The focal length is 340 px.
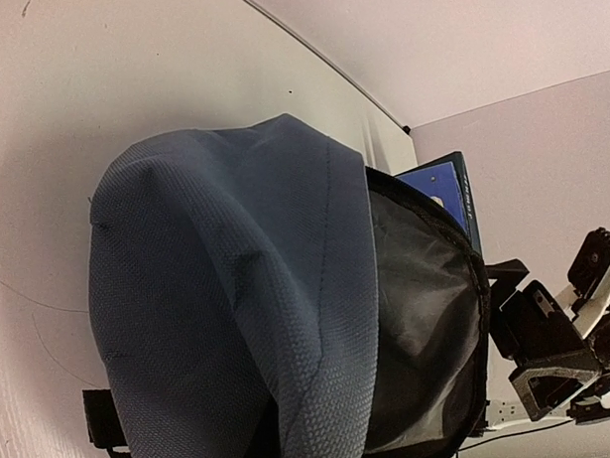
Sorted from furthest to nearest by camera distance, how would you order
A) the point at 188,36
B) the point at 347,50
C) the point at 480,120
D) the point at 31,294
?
the point at 480,120
the point at 347,50
the point at 188,36
the point at 31,294

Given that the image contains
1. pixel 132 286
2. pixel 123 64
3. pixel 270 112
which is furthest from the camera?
pixel 270 112

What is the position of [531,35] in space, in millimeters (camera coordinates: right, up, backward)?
(506, 425, -548)

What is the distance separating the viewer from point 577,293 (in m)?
0.226

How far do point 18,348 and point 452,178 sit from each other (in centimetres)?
60.7

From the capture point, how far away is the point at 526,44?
0.578m

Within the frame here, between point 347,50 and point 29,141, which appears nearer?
point 29,141

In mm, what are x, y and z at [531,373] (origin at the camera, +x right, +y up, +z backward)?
(152, -97, -178)

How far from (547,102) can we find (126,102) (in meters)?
0.999

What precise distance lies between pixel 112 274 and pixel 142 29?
0.918ft

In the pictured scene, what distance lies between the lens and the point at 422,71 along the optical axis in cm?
70.0

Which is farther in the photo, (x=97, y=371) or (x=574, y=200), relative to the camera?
(x=574, y=200)

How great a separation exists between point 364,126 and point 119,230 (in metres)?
0.614

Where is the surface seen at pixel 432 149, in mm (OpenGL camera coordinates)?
(384, 236, -945)

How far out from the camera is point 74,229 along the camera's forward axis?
206 millimetres

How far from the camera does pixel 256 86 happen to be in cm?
40.7

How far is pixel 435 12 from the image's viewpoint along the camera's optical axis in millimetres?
515

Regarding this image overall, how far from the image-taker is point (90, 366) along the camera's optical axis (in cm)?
19.4

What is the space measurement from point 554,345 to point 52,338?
0.382 metres

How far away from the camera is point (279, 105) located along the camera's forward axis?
0.442 metres

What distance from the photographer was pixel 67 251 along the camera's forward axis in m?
0.199

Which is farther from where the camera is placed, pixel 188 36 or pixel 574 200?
pixel 574 200

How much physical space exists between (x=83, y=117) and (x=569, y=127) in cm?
103.6
